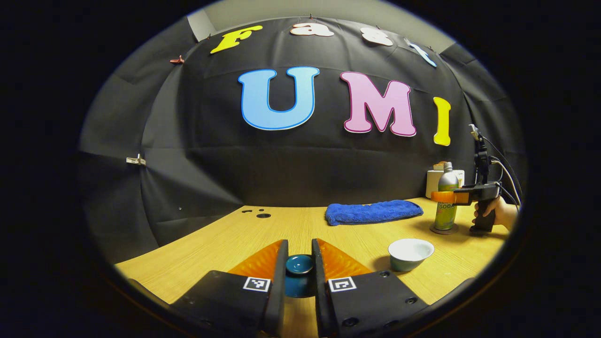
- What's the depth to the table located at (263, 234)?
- About 35.1 centimeters.
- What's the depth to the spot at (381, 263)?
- About 19.1 centimeters.
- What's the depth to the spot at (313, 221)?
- About 47.0 centimeters.
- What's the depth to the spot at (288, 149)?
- About 56.0 centimeters.
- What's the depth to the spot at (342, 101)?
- About 52.0 centimeters.
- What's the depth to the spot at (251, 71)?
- About 48.0 centimeters.
